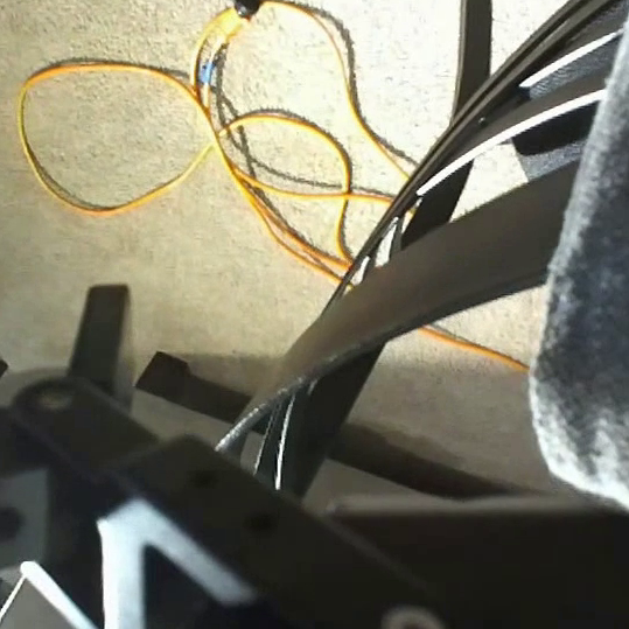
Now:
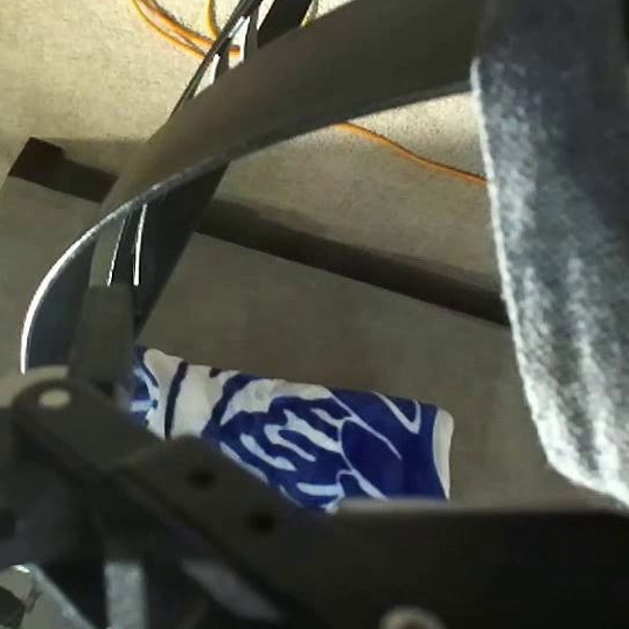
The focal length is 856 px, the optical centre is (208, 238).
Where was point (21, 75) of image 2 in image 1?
[153, 290]
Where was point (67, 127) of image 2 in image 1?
[193, 343]
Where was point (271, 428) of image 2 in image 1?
out of view
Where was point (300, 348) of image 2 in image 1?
hidden
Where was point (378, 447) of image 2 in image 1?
out of view
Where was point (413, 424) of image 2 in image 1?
out of view
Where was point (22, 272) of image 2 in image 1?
hidden
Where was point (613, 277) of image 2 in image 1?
moved
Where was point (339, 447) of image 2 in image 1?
out of view
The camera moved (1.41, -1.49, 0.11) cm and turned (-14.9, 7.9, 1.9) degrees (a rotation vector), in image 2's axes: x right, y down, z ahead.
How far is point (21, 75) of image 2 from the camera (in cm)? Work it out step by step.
Match in image 1: (153, 290)
Lens distortion: small
With the camera's turn undone = (153, 290) rotated by (14.9, -7.9, -1.9) degrees = (28, 67)
Parallax in y = 67 - 75 = -8 px, too small to triangulate
Estimated depth ~ 165.1 cm
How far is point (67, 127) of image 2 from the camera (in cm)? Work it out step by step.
Match in image 1: (193, 343)
Lens distortion: small
With the camera's turn undone = (193, 343) rotated by (14.9, -7.9, -1.9) degrees = (73, 121)
Parallax in x = 73 - 67 = 6 px, too small to triangulate
Estimated depth ~ 176.9 cm
